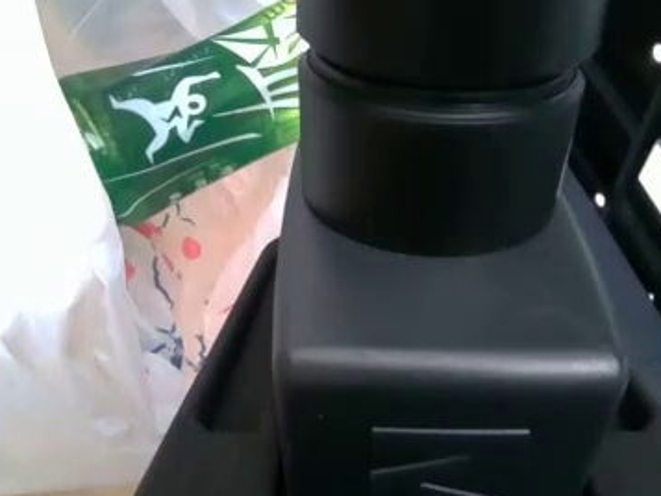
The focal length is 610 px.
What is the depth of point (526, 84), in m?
0.06
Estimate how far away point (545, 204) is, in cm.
7.2
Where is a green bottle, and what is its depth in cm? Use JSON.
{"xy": [182, 115], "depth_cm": 26.7}
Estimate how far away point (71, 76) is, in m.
0.27
